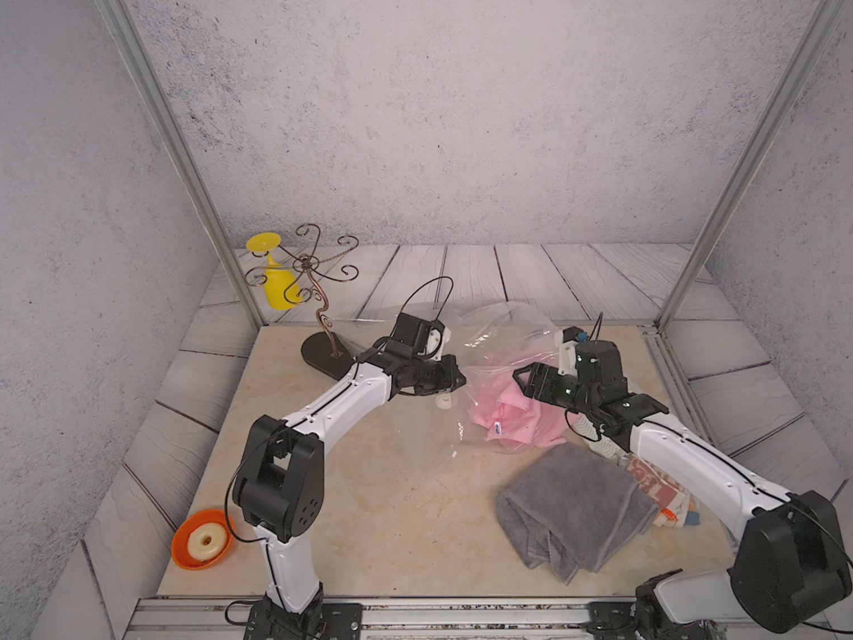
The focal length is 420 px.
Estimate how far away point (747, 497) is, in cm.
45.6
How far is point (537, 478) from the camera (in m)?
0.869
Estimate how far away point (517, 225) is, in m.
1.046
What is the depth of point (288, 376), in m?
1.123
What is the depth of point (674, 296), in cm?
117.7
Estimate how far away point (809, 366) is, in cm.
78.4
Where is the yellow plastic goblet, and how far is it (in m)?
(280, 283), 0.981 m
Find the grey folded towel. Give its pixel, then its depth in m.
(570, 511), 0.834 m
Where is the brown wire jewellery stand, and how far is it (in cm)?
(307, 263), 92.0 cm
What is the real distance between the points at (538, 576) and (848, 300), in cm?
71.4
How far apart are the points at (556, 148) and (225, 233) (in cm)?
79.8
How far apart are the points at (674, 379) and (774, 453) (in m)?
0.302
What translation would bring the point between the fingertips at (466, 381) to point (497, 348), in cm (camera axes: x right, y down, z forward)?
7.8, -7.0, 9.9
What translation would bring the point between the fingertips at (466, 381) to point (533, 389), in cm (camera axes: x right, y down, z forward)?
11.4, 0.7, -11.9
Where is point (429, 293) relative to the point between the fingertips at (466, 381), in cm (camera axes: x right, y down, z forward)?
-7.3, -16.3, -15.0
